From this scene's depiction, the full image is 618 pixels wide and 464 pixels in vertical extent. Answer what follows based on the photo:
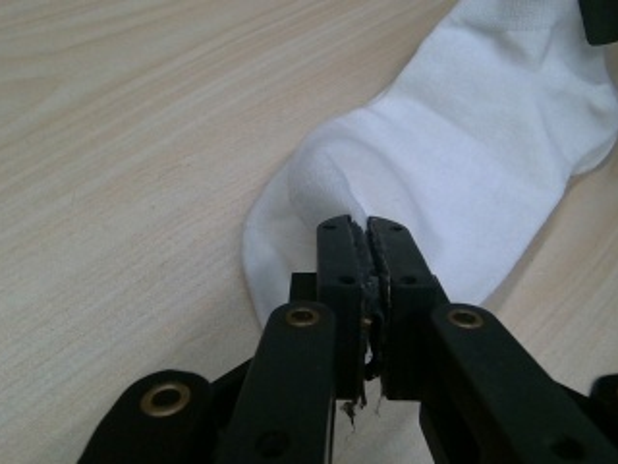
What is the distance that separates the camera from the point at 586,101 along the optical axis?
0.561 ft

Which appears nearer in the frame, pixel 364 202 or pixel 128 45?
pixel 364 202

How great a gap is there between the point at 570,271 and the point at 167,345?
0.482 ft

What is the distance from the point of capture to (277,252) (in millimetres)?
123

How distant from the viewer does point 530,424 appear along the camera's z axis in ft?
0.16

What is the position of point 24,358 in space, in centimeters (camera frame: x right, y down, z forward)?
(-7.8, 3.5, 11.7)

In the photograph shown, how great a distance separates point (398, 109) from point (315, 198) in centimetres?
7.3

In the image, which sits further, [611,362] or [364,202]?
[611,362]

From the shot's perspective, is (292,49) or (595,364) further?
(292,49)

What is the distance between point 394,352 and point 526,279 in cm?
10.1

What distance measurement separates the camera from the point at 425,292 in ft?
0.25

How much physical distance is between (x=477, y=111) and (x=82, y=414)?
16.9 cm

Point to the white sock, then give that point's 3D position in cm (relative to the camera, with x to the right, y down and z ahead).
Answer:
[476,145], at (6.5, -3.4, 16.1)

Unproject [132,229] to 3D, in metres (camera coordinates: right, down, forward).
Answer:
(-0.058, -0.001, 0.139)

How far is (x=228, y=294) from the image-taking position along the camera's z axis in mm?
133

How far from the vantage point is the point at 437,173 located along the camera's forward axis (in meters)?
0.15

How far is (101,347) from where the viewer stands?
0.12 m

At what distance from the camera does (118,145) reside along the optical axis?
6.03 inches
